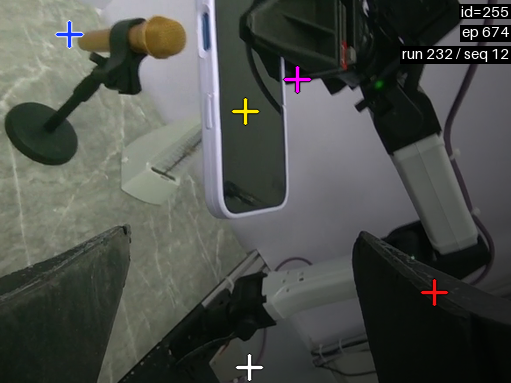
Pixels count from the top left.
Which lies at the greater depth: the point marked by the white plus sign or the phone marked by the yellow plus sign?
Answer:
the point marked by the white plus sign
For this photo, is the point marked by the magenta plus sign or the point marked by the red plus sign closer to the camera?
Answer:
the point marked by the red plus sign
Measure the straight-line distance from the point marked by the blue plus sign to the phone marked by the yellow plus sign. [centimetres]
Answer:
about 73.5 centimeters
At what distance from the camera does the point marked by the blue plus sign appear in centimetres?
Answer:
about 77.8 centimeters
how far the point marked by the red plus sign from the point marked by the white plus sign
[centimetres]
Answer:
about 70.8 centimeters
